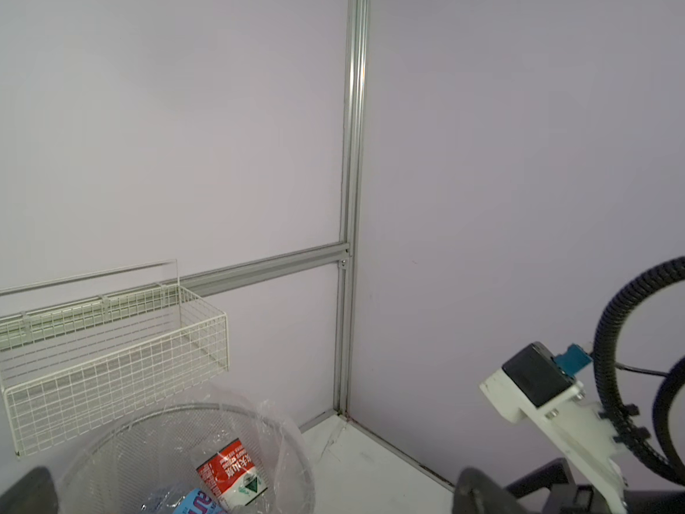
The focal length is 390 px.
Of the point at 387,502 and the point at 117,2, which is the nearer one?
the point at 117,2

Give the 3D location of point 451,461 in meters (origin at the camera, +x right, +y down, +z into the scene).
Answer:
(0.214, 0.397, 0.874)

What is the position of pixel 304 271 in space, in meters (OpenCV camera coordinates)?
(-0.090, 0.028, 0.856)

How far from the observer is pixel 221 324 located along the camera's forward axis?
2.274ft

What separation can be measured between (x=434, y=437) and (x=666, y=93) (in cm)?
65.7

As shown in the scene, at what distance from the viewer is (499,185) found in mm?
732

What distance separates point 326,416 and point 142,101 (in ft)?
2.587

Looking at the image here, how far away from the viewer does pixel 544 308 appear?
72.0cm

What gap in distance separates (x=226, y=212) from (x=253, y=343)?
26.4cm

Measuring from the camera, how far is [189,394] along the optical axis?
494 mm

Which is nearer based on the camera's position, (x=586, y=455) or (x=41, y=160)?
(x=586, y=455)

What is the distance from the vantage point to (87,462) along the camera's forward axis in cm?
38.6

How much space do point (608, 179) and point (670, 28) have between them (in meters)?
0.173

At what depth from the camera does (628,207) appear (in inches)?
25.03

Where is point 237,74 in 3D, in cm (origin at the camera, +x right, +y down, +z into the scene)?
(-17.7, -28.4, 63.7)

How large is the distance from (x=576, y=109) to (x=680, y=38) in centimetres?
11.3

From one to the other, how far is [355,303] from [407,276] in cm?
15.5

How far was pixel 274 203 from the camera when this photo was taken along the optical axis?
0.753 m

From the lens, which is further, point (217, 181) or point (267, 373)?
point (267, 373)

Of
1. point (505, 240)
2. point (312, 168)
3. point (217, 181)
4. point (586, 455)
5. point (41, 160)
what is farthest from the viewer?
point (312, 168)

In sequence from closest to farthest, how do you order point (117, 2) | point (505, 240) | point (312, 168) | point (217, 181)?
1. point (117, 2)
2. point (217, 181)
3. point (505, 240)
4. point (312, 168)

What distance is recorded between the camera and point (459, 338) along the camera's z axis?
819 mm

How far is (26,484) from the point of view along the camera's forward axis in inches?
2.81
